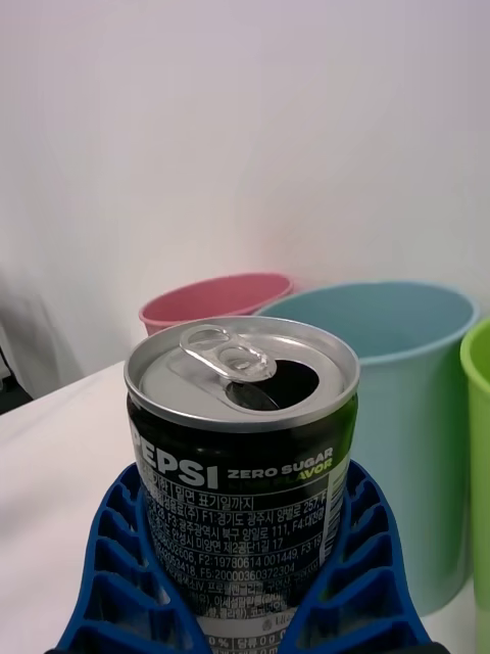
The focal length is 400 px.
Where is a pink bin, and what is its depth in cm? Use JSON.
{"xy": [247, 293], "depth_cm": 49.1}
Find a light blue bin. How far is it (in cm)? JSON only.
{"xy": [412, 421], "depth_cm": 24.3}
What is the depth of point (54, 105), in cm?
75.5
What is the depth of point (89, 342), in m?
1.18
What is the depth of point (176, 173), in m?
0.56
